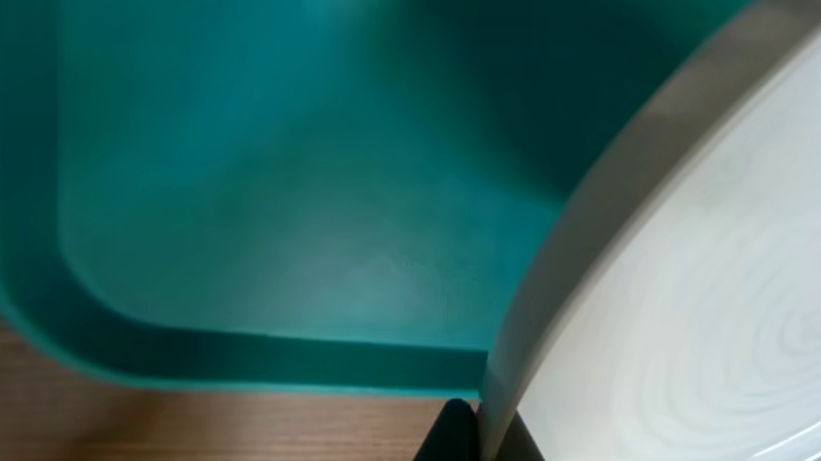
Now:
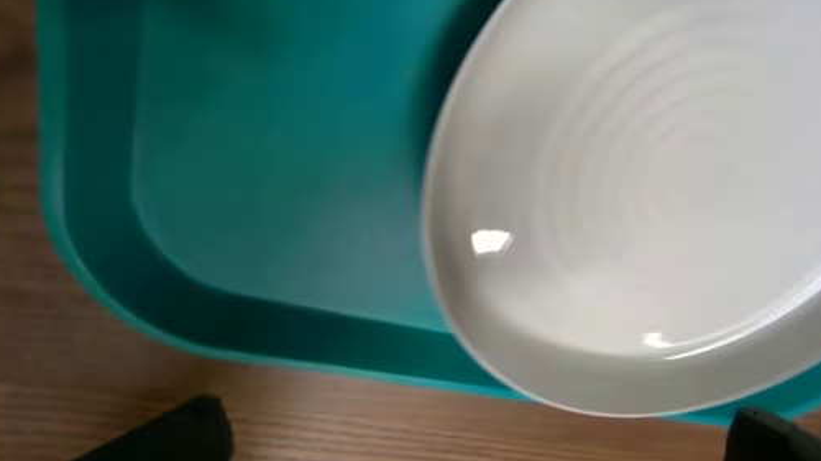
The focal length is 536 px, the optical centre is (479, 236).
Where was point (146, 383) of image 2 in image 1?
[89, 425]
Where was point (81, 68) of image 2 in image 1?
[5, 132]
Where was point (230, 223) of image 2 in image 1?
[159, 262]
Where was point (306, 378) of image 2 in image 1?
[246, 402]
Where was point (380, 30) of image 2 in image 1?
[278, 79]
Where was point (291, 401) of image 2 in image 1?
[234, 426]
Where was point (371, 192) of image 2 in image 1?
[288, 221]
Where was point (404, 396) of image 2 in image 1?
[343, 409]
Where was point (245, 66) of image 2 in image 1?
[160, 119]
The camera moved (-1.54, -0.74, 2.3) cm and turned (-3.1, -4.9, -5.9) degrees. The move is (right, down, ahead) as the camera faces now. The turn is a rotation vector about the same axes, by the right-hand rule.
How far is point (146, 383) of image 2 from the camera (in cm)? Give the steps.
Match in image 1: (89, 425)
Lens distortion: small
With the camera's turn undone = (89, 425) rotated by (3.1, 4.9, 5.9) degrees = (146, 348)
Shift in y = 348 - 383 = -35 px
Pixels from centre = 348 - 236 = 112 px
Depth = (focal length · move down - pixels from centre · move ahead) / shift = (536 · (-0.74) - 112 · 2.3) / (-35) = (-396.64 - 257.6) / (-35) = -654.24 / (-35) = 18.7 cm
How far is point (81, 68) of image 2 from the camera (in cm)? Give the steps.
Match in image 1: (5, 132)
Lens distortion: small
With the camera's turn undone = (5, 132) rotated by (3.1, 4.9, 5.9) degrees = (89, 66)
Shift in x = 89 - 81 = 8 px, too small to triangulate
Depth by eye ≈ 12.2 cm
